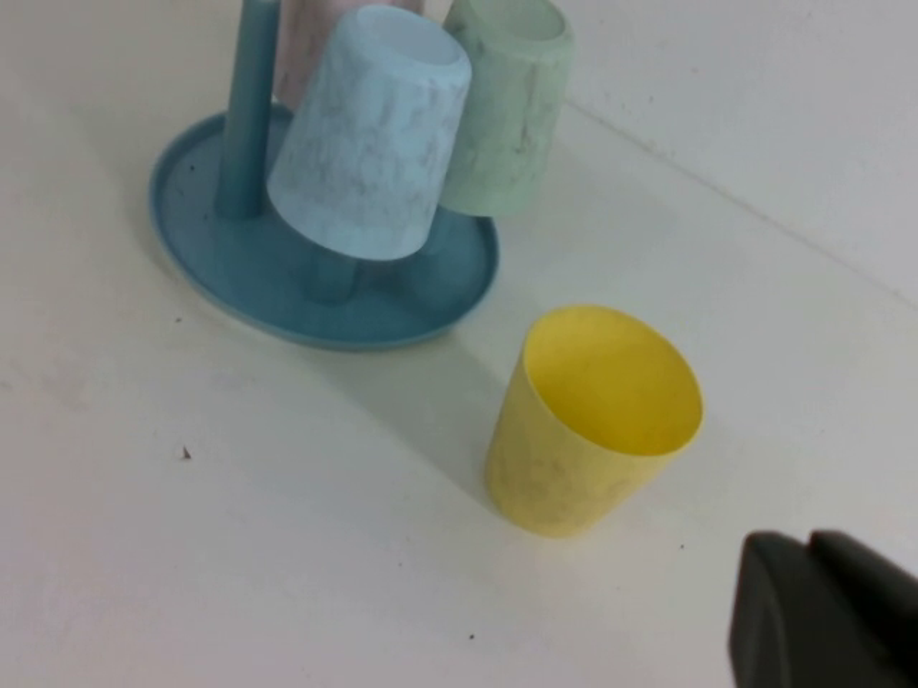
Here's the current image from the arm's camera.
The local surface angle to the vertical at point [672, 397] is 12°.
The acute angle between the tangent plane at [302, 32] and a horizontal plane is 89°.
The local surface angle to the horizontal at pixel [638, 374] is 81°.
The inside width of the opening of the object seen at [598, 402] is 73 mm.
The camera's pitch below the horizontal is 45°.
